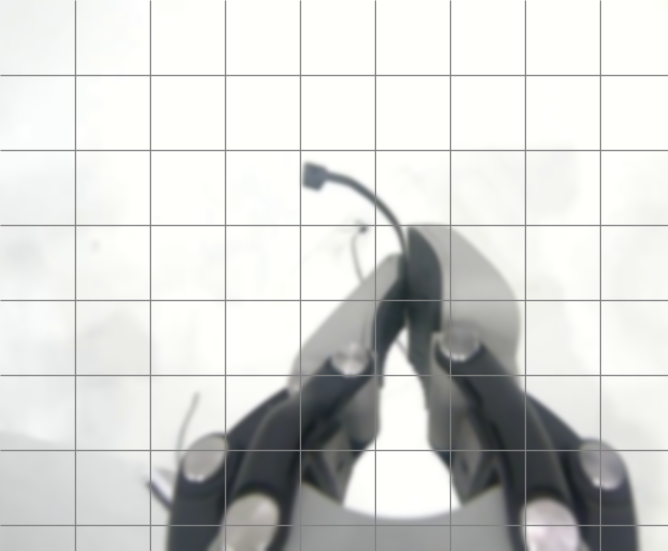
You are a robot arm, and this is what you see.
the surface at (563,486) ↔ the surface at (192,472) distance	0.062 m.
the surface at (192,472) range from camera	0.075 m.
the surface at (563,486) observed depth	0.058 m.
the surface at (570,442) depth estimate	0.068 m.
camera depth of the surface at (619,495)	0.059 m.
